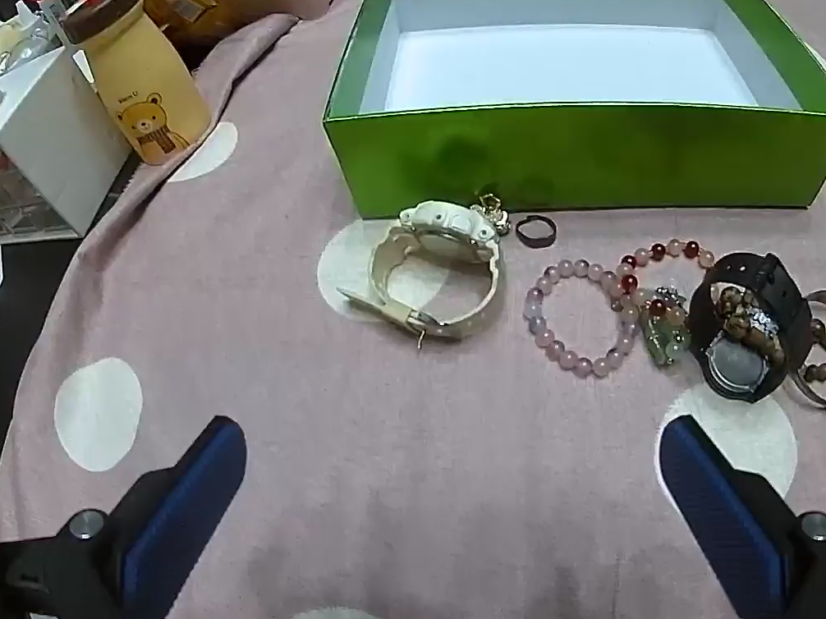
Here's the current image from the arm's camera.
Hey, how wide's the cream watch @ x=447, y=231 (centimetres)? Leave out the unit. 6.1
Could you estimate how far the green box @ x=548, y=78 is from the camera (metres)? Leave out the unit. 0.330
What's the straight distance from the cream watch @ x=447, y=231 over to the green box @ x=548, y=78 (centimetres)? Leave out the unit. 17.2
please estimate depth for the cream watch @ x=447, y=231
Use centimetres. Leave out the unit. 22.6
